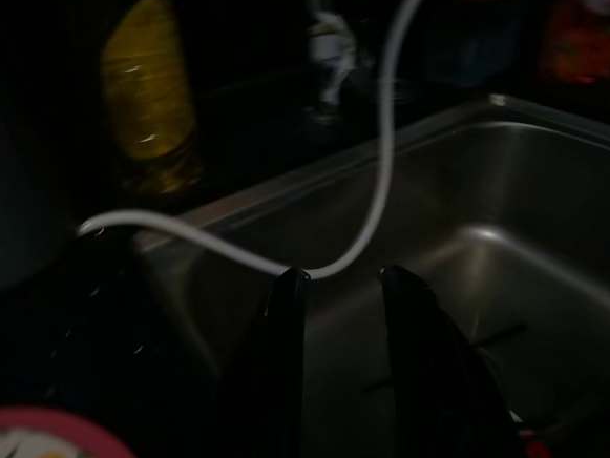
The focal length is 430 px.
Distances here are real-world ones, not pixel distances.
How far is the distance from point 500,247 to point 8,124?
582mm

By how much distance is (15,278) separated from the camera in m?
0.30

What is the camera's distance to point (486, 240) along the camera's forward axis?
2.005 ft

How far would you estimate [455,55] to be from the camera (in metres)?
0.54

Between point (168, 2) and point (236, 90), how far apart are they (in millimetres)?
139

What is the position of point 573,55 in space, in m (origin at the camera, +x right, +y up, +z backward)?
(0.329, 0.213, -0.515)

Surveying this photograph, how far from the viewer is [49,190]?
30.9 centimetres

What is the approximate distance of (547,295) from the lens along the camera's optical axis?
55.4 cm

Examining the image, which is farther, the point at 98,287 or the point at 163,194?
the point at 163,194

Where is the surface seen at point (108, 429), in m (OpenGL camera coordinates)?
(-0.101, -0.103, -0.220)

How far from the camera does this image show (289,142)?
0.46m

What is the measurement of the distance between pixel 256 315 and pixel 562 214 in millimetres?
567

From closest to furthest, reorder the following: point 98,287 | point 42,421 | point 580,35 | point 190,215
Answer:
point 42,421 → point 98,287 → point 190,215 → point 580,35

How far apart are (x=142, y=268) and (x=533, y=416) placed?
418 mm

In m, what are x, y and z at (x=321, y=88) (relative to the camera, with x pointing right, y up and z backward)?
(0.017, 0.147, -0.443)

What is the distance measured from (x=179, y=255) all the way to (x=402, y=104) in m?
0.33

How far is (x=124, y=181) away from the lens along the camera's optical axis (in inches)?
15.33

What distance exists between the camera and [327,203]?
1.510 ft

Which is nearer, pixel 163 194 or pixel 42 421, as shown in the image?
pixel 42 421

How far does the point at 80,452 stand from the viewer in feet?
0.65

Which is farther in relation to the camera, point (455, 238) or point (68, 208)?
point (455, 238)

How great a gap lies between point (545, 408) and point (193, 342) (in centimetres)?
38.3

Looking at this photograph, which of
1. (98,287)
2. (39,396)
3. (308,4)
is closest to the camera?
(39,396)
